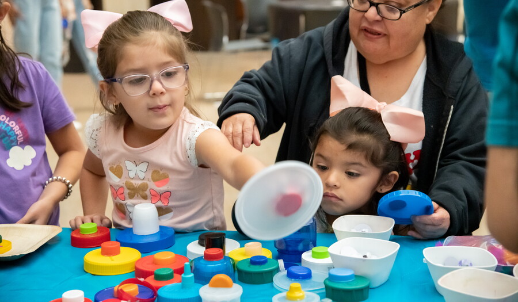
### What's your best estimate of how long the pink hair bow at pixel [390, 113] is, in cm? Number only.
19

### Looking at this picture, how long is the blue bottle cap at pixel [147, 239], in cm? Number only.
9

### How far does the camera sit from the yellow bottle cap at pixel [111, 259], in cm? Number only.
133

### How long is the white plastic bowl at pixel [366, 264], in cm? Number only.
9

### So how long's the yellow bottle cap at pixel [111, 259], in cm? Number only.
9

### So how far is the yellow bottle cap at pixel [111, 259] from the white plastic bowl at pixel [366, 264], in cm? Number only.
39

